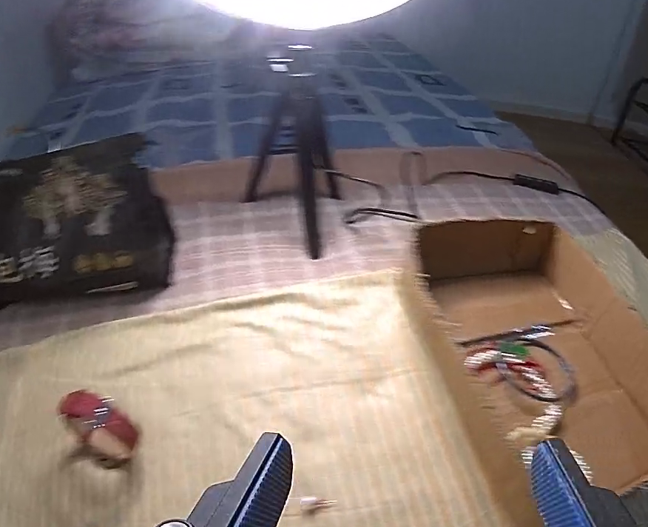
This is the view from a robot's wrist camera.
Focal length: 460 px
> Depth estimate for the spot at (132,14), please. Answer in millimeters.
It's about 919 millimeters away.
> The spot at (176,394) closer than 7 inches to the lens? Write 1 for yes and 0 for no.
0
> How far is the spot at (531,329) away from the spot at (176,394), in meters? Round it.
Somewhere around 0.30 meters.
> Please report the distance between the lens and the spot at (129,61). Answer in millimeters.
About 995 millimeters.
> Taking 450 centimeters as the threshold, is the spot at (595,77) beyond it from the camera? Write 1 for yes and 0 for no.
0
